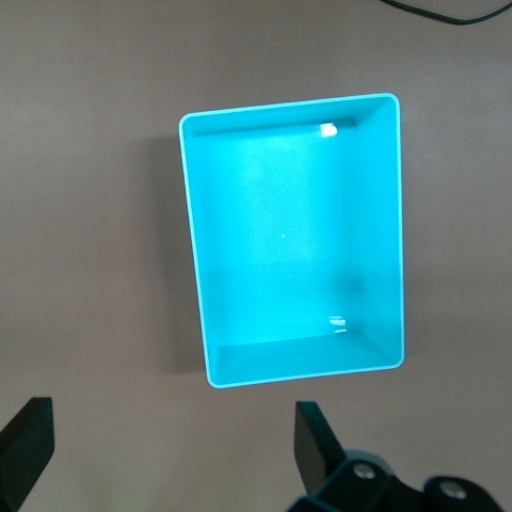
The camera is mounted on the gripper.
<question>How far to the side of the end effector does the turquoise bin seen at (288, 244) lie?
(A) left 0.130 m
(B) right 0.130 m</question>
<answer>B</answer>
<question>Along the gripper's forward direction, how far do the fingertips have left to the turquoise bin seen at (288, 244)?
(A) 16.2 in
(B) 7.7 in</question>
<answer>A</answer>
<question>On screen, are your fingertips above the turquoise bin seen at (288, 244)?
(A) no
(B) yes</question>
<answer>A</answer>
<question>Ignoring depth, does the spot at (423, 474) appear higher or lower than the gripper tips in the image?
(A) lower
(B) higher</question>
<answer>A</answer>
